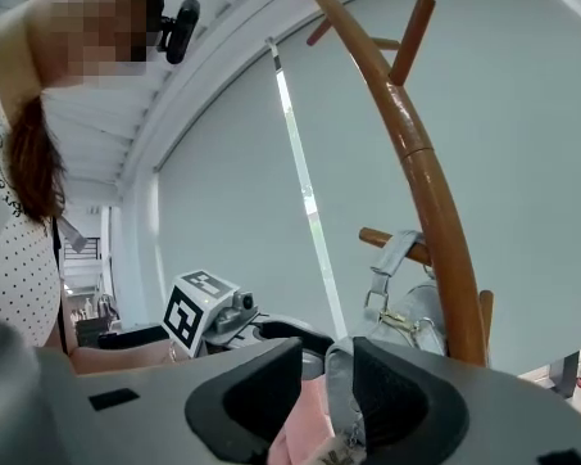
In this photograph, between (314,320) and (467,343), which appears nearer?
(467,343)

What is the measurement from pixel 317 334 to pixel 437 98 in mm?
818

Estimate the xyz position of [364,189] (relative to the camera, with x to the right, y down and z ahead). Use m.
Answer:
(0.255, -0.153, 0.636)

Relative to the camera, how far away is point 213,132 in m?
1.272

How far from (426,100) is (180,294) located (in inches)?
33.88

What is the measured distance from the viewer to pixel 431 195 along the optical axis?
12.3 centimetres

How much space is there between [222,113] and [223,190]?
1.915 feet

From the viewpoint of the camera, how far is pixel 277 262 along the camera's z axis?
33.57 inches

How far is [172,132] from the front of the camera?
159.8 centimetres

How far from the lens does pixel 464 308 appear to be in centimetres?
10.2

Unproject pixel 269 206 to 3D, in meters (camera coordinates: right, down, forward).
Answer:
(-0.095, -0.120, 0.897)

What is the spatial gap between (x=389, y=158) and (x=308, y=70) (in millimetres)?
670

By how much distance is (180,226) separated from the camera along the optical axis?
1.486 m

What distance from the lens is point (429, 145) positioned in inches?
4.96

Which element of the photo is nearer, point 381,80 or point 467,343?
point 467,343

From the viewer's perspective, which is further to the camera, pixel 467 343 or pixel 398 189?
pixel 398 189

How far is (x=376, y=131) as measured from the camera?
619 mm

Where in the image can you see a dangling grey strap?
(343, 398)
